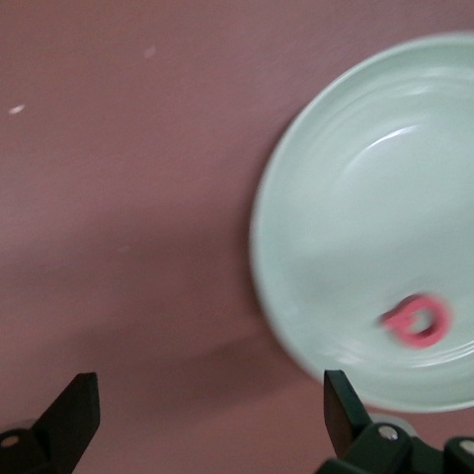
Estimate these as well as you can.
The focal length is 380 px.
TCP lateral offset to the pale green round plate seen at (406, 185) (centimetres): right by 11
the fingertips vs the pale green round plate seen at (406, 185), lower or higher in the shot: lower
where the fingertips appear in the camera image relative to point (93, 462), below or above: above
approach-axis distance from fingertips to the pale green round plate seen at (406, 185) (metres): 0.06
